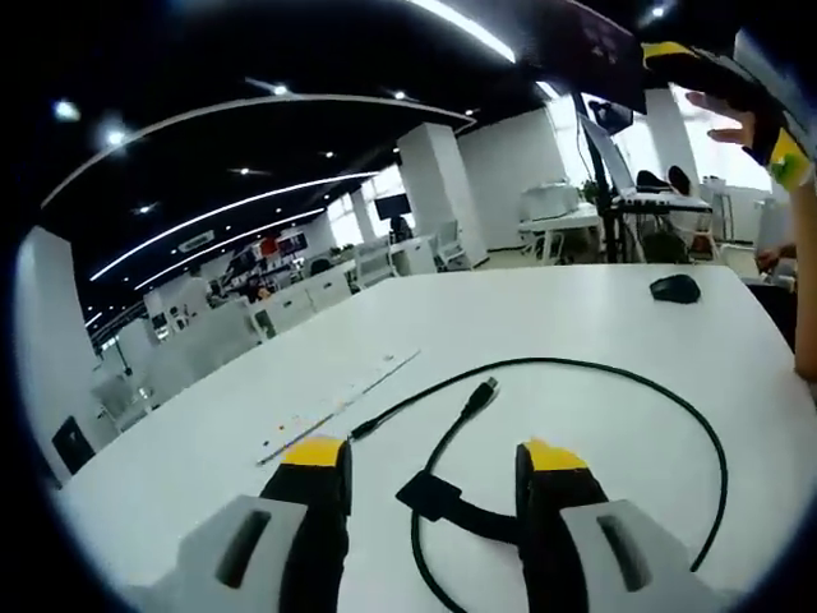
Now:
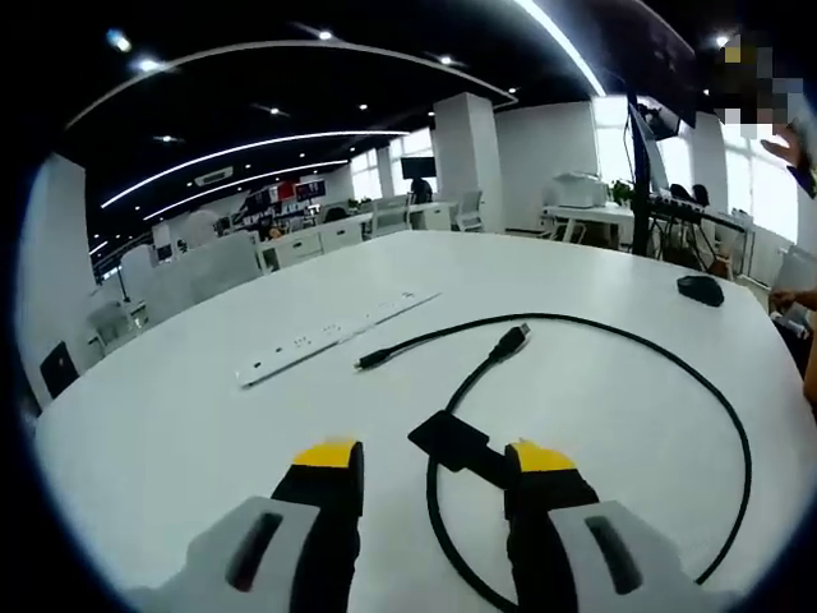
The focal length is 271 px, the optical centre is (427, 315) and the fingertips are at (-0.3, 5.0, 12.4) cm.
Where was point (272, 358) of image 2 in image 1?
[277, 435]
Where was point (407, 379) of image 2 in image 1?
[392, 446]
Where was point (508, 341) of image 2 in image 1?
[477, 398]
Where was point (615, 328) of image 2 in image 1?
[587, 360]
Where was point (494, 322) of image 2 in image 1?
[466, 377]
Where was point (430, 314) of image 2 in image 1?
[410, 377]
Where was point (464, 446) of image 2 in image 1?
[441, 499]
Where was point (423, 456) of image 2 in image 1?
[407, 511]
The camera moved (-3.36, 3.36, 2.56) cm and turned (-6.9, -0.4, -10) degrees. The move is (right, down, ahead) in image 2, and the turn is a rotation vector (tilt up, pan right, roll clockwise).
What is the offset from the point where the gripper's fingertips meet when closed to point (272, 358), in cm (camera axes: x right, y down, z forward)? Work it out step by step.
Same point in image 1: (277, 435)
Lens distortion: too large to triangulate
Depth by eye: about 27.2 cm
Right of the camera: about -17.8 cm
Down from the camera: about 5.0 cm
From the fingertips = (right, down, depth) - fingertips = (-17.8, 5.0, 27.2) - (-0.3, 5.0, 12.4) = (-17.5, 0.0, 14.8) cm
Would closing now pinch that exact spot? no
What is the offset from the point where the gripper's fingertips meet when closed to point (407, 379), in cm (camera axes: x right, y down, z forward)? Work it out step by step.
Same point in image 1: (392, 446)
Lens distortion: too large to triangulate
Depth by eye: about 22.5 cm
Right of the camera: about -1.6 cm
Down from the camera: about 5.5 cm
From the fingertips = (right, down, depth) - fingertips = (-1.6, 5.5, 22.5) - (-0.3, 5.0, 12.4) = (-1.3, 0.5, 10.1) cm
Would closing now pinch that exact spot? no
